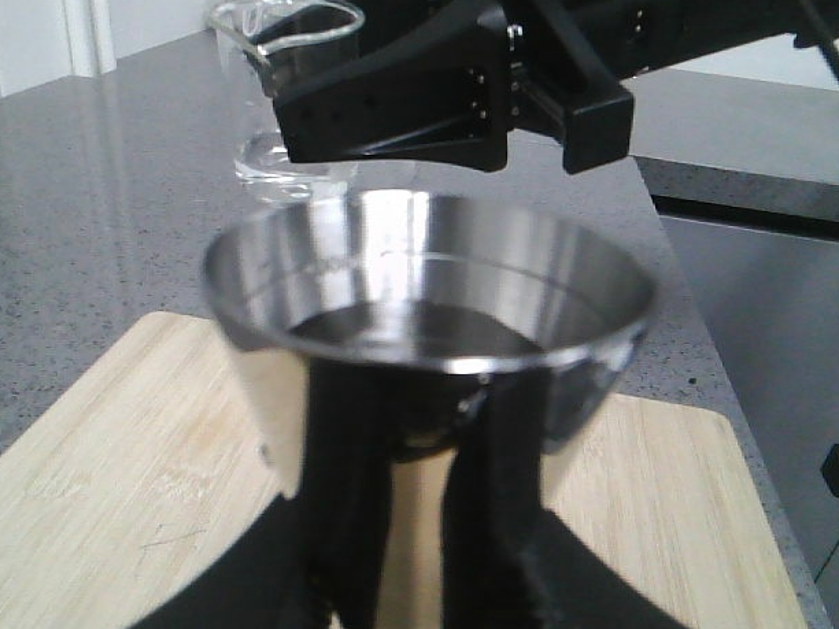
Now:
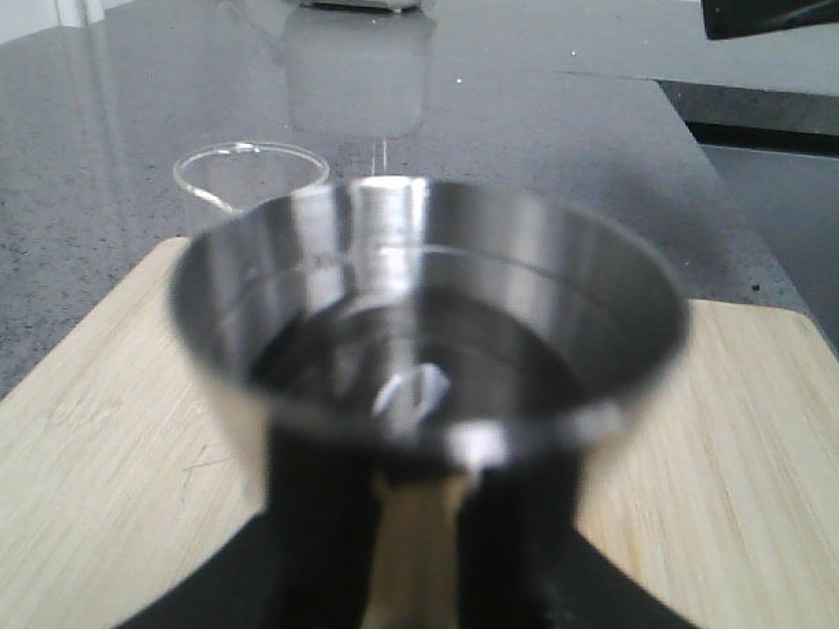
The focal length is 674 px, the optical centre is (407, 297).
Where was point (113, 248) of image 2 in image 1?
[101, 315]
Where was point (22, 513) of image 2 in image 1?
out of view
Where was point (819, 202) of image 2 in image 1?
[788, 277]
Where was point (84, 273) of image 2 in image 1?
[72, 340]
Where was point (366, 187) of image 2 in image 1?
moved
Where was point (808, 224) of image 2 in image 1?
[777, 297]
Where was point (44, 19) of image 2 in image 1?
[57, 68]
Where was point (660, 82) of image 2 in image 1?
[637, 159]
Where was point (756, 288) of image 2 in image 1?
[692, 381]
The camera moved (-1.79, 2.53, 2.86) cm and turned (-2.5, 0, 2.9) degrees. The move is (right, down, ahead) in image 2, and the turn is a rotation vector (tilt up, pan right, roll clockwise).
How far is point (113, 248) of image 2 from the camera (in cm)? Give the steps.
Same point in image 1: (101, 315)
Lens distortion: small
With the camera's turn undone = (101, 315) rotated by (2.5, 0, -2.9) degrees = (102, 301)
Parallax in y = 301 - 248 = 53 px
Pixels from centre = 301 - 297 = 4 px
Depth = (focal length * move down - pixels from centre * move ahead) / parallax = (674 * 2.53 - 4 * 2.86) / 53 = (1705.22 - 11.44) / 53 = 1693.78 / 53 = 32.0 cm
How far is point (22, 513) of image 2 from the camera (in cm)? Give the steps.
Same point in image 1: out of view, so can't triangulate
Estimated depth ~ 17.6 cm
